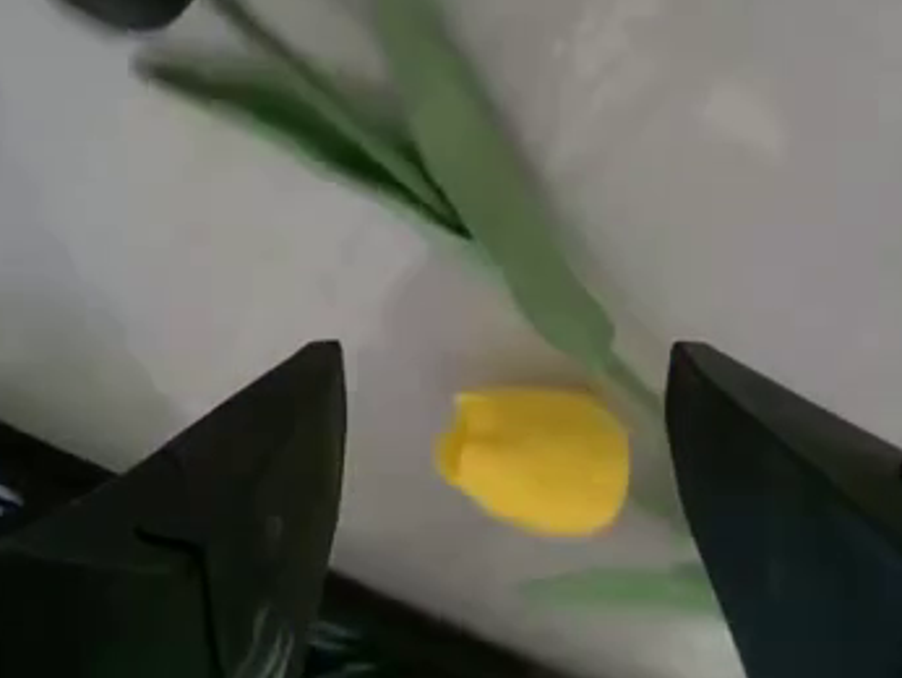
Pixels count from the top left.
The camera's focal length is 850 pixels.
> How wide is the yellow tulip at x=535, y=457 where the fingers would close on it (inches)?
About 1.9 inches.
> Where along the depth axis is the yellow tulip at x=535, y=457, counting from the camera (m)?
About 0.209 meters.
